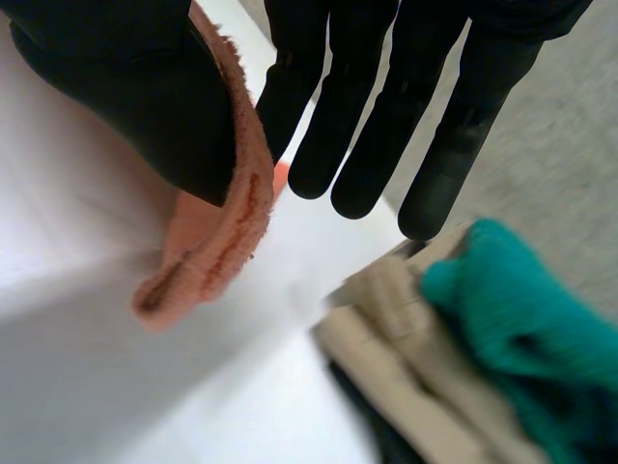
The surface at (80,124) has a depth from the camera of 24.7 centimeters.
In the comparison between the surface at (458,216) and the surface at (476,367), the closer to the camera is the surface at (476,367).
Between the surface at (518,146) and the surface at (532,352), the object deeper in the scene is the surface at (518,146).
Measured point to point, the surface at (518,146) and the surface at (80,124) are 56.6 centimeters apart.
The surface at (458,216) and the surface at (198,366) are 52.5 centimeters apart.
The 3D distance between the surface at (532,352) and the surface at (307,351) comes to 14.6 centimeters.
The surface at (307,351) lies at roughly 28.3 centimeters from the camera.
